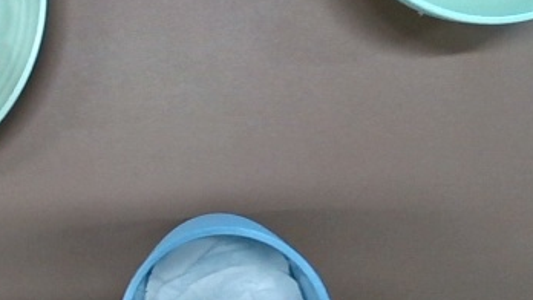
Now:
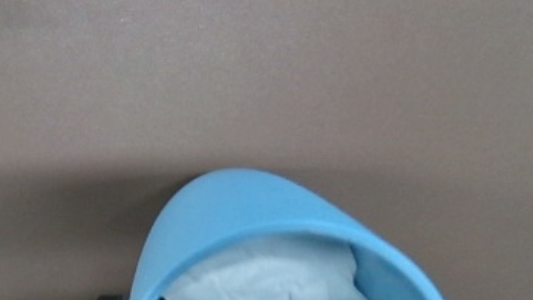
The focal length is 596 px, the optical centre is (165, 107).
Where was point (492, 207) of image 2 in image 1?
[432, 250]
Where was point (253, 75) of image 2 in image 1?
[244, 156]
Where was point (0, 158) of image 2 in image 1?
[65, 222]
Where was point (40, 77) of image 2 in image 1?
[91, 163]
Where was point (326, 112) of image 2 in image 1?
[300, 182]
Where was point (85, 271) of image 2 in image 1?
out of view
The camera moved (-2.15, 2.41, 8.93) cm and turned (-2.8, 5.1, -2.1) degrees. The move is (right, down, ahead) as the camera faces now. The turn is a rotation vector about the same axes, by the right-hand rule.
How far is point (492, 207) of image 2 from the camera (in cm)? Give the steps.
Match in image 1: (432, 250)
Lens distortion: small
Without the rotation = (432, 250) rotated by (2.8, -5.1, 2.1) degrees = (364, 223)
Shift in x = 364 − 492 = -128 px
Pixels from centre = 364 − 165 = 199 px
Depth = (focal length × move right − pixels from centre × move ahead) ÷ shift = (596 × (-2.15) − 199 × 8.93) ÷ (-128) = (-1281.4 − 1777.07) ÷ (-128) = -3058.47 ÷ (-128) = 23.9 cm
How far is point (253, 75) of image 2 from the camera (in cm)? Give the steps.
Match in image 1: (244, 156)
Lens distortion: small
Without the rotation = (244, 156) rotated by (2.8, -5.1, 2.1) degrees = (189, 128)
Shift in x = 189 − 253 = -64 px
Pixels from centre = 189 − 165 = 24 px
Depth = (focal length × move right − pixels from centre × move ahead) ÷ shift = (596 × (-2.15) − 24 × 8.93) ÷ (-64) = (-1281.4 − 214.32) ÷ (-64) = -1495.72 ÷ (-64) = 23.4 cm
